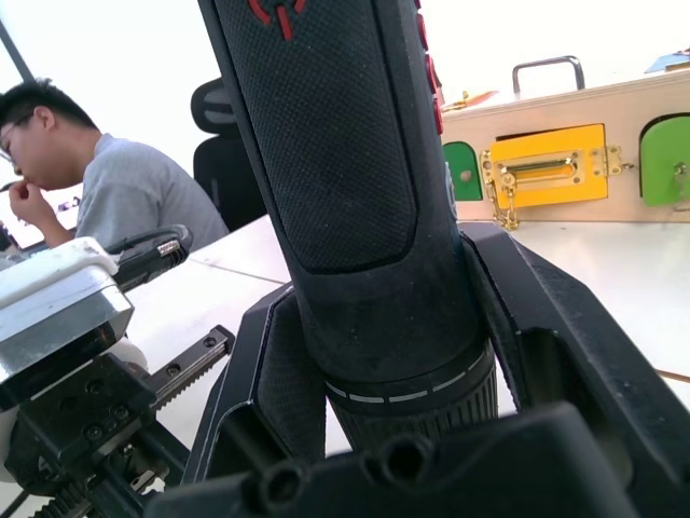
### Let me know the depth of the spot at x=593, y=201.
410 mm

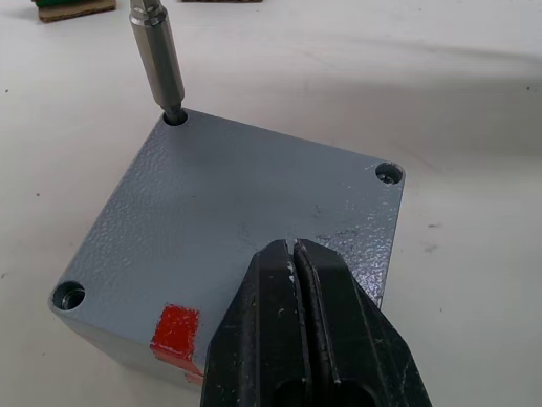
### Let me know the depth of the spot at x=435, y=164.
192 mm

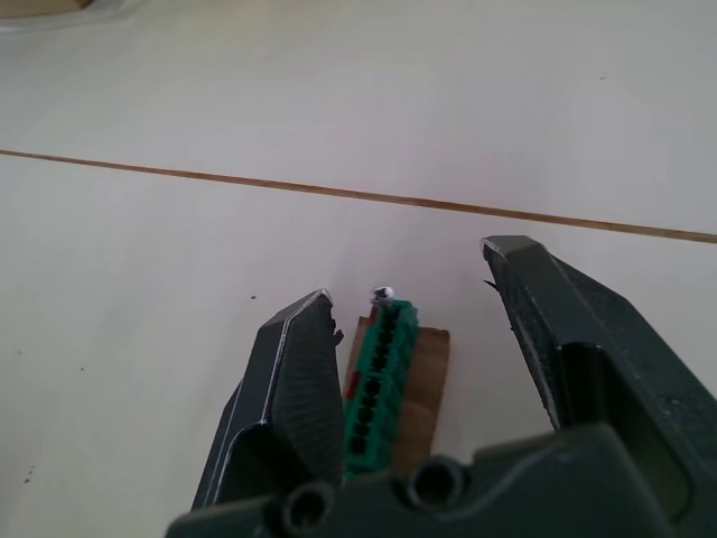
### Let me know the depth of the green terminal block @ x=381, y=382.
105 mm

